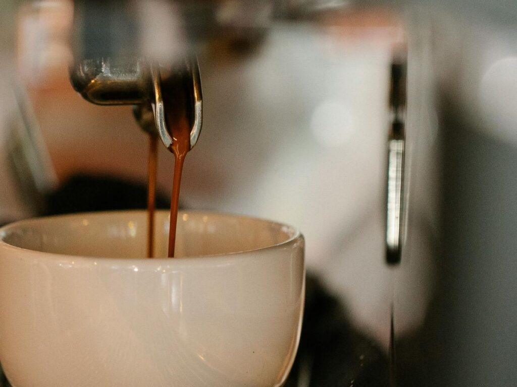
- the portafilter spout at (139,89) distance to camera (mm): 215
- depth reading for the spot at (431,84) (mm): 260
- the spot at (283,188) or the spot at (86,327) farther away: spot at (283,188)
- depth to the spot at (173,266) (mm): 197
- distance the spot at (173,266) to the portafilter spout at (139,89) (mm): 45
